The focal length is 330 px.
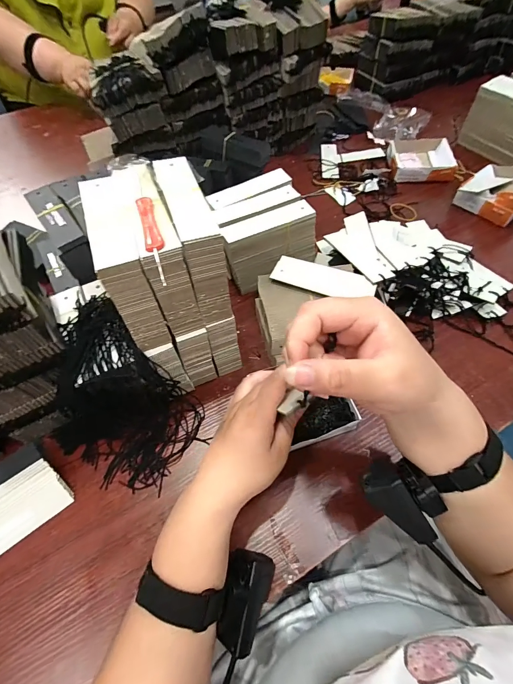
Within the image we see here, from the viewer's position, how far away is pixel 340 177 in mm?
668

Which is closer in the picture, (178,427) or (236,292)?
(178,427)

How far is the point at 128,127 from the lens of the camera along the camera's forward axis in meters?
0.55

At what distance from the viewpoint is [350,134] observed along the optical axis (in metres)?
0.76

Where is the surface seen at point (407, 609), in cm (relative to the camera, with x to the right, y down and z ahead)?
(15.8, 28.0, 34.4)

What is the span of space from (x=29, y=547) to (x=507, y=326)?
25.02 inches

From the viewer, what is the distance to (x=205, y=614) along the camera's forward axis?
251 mm

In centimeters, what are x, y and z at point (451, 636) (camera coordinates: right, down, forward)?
(12.8, 19.2, 21.4)

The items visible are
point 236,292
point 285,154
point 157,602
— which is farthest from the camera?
point 285,154

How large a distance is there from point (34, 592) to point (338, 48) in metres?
1.37

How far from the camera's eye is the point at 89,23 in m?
0.99

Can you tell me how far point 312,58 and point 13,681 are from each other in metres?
0.92

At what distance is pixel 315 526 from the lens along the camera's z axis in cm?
33.5

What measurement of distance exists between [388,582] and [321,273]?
0.39 metres

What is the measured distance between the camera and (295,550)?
0.32 m

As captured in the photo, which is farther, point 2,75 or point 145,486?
point 2,75

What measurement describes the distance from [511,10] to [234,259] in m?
1.06

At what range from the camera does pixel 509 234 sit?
580mm

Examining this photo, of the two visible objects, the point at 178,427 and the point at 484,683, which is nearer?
the point at 484,683

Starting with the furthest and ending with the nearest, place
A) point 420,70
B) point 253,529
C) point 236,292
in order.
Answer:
point 420,70 → point 236,292 → point 253,529

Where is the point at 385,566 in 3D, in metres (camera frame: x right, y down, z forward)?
(0.161, 0.279, 0.408)

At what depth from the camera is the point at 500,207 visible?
1.845 ft

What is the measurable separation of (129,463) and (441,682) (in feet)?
1.03
